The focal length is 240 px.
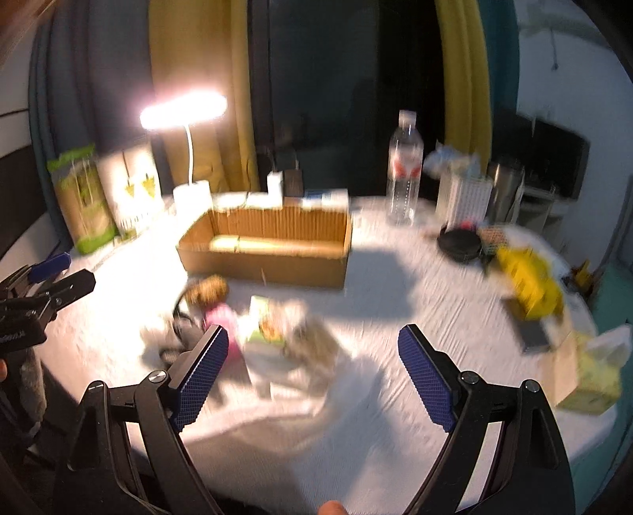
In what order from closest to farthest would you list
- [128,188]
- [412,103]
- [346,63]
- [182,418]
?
[182,418], [128,188], [346,63], [412,103]

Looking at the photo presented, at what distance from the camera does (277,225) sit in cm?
41.7

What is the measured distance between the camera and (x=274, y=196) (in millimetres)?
516

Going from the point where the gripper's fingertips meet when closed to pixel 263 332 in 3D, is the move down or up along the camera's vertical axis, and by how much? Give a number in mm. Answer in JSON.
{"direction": "down", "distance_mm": 38}

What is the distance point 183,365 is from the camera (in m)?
0.077

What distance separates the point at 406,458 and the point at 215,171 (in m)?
0.766

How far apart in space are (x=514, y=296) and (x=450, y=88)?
83.9 centimetres

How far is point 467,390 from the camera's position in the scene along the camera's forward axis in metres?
0.061

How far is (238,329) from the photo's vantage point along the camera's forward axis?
0.828 ft

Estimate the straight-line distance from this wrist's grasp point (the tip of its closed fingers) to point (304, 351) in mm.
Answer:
89

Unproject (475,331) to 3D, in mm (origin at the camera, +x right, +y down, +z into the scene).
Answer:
(209, 93, 254)

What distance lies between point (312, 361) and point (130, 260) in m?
0.427

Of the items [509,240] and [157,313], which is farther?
[509,240]

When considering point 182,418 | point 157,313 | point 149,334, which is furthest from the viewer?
point 157,313

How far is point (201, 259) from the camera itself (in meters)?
0.331

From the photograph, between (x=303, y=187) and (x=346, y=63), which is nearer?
(x=303, y=187)

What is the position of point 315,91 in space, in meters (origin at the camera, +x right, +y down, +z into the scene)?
(0.008, -0.616, 0.747)

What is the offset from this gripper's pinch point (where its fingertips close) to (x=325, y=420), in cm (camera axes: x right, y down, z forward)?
(1.0, 11.5, 6.3)

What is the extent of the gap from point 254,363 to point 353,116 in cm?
89.9

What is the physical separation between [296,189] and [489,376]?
0.485 meters

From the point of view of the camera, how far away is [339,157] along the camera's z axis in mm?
901

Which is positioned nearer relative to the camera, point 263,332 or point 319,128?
point 263,332

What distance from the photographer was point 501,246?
1.122ft

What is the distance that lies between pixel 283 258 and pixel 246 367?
137 mm

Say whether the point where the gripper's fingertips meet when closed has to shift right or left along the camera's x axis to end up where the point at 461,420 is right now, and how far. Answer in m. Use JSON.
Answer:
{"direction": "right", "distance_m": 0.043}

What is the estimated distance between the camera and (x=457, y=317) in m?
0.277

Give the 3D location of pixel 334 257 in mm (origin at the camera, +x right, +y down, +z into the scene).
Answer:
(25, -2, 287)
